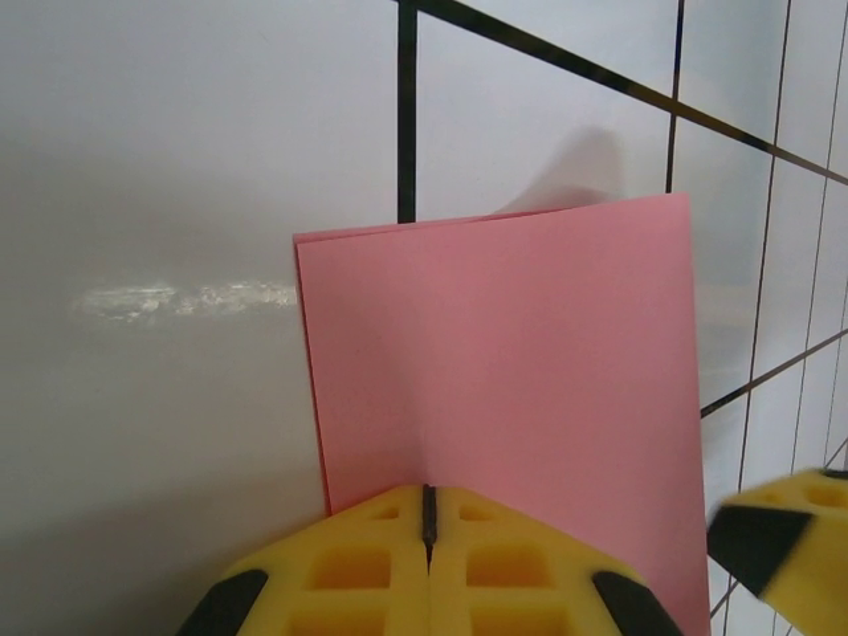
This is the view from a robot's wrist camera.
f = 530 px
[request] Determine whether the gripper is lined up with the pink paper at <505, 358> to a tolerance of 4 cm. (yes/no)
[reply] Yes
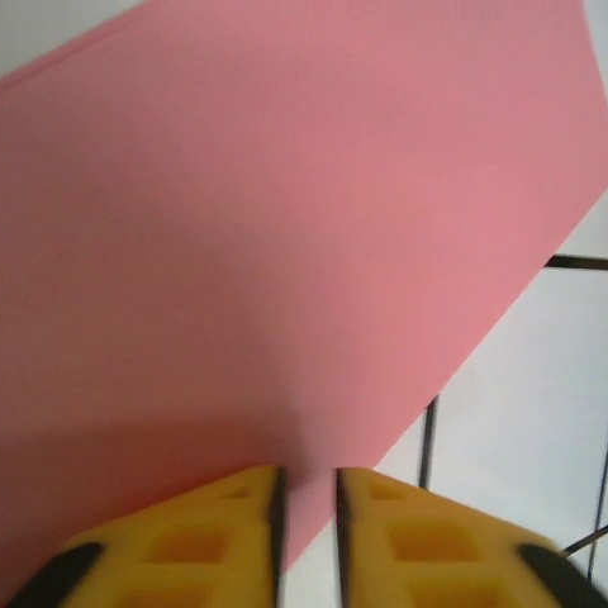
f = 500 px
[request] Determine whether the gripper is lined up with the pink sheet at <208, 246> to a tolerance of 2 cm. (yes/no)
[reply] No
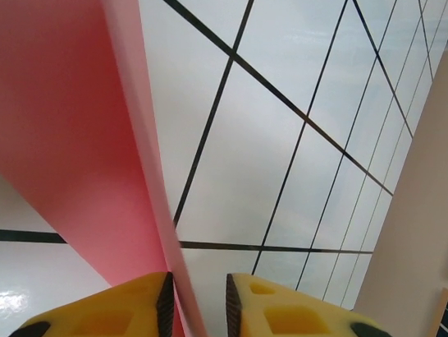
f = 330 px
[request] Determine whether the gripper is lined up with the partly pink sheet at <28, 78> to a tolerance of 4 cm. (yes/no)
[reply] No
